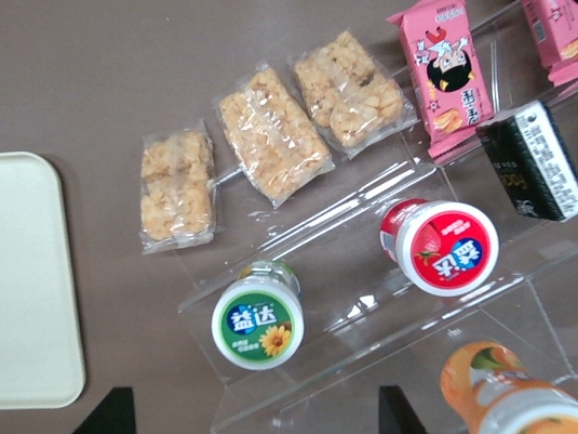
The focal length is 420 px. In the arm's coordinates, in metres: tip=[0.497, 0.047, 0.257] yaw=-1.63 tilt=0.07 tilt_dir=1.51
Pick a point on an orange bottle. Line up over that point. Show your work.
Orange bottle: pixel (524, 415)
Spot straight below the gripper: (282, 318)
Gap right in the image ≈ 0.115 m
Gap up in the image ≈ -0.028 m
Image right, in the arm's axes = (cos(yaw), sin(yaw)) = (cos(-1.63), sin(-1.63)) = (-0.059, -0.998)
Image up, in the arm's axes = (-sin(yaw), cos(yaw)) = (0.998, -0.059)
Move = gap right × image right + gap up × image up = 0.115 × (-0.059, -0.998) + (-0.028) × (0.998, -0.059) = (-0.035, -0.113) m
Goal = tip + move = (0.497, 0.047) + (-0.035, -0.113) = (0.462, -0.066) m
Length of the move = √((-0.035)² + (-0.113)²) = 0.118 m
Lined up before the move (within 0.02 m)? 0.118 ≥ 0.02, so no
